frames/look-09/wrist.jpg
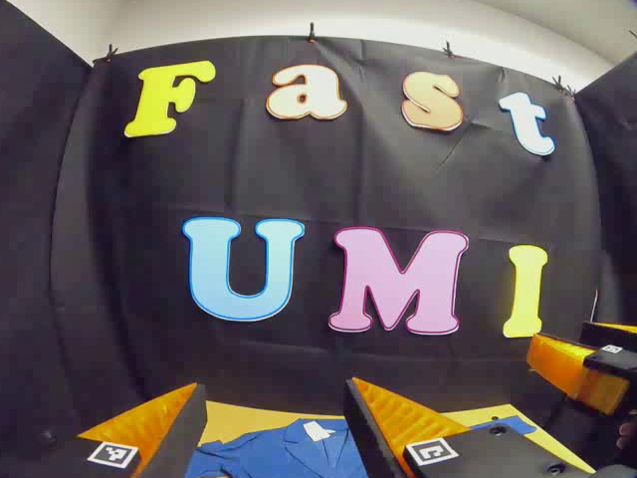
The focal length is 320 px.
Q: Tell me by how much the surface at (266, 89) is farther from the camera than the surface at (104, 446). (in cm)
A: 80.1 cm
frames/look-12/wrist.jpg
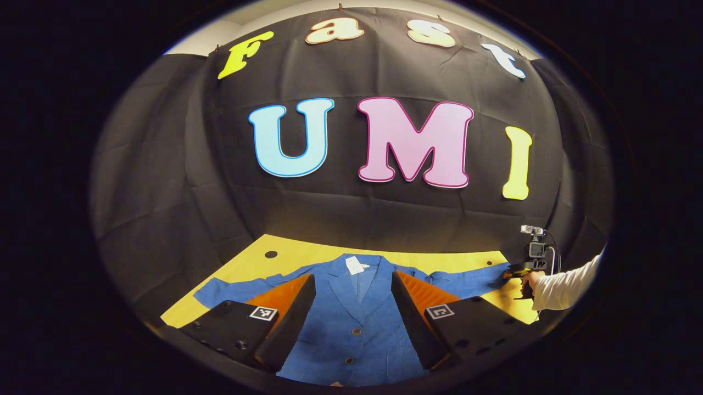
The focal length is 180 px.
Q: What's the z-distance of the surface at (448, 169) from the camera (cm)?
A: 47.5 cm
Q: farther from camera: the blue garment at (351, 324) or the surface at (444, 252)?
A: The surface at (444, 252)
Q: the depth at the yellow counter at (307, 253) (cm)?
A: 69.2 cm
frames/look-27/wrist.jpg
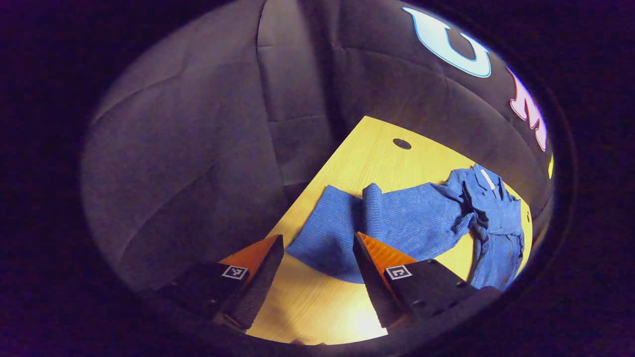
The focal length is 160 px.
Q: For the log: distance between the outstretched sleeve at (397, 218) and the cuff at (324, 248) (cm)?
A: 12.5 cm
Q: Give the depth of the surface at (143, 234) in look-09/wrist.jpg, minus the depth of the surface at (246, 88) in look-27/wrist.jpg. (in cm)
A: 44.9 cm
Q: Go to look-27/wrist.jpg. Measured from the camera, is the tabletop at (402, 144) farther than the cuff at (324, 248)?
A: Yes
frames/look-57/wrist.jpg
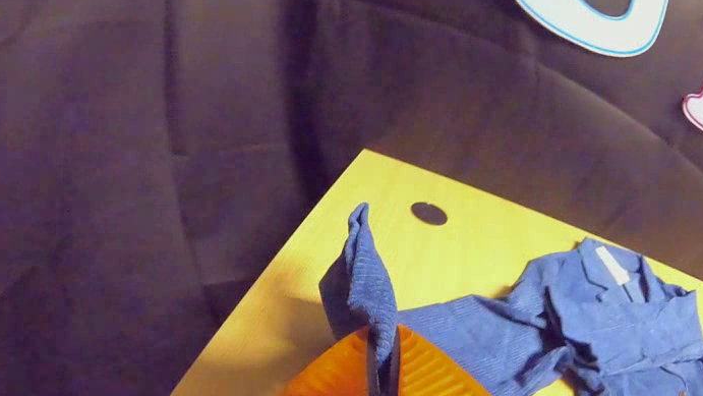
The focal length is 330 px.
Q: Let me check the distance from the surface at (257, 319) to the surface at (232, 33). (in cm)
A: 48.7 cm
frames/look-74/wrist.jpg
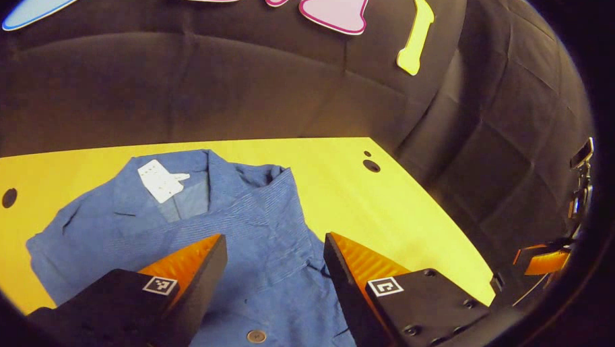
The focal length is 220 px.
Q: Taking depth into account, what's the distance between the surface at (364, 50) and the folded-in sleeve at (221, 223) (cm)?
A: 47.2 cm
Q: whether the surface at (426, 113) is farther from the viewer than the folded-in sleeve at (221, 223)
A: Yes
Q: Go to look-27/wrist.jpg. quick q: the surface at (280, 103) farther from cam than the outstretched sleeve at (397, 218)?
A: Yes
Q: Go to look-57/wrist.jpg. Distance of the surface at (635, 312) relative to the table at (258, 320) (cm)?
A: 51.0 cm
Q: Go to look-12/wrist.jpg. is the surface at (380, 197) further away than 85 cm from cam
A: No
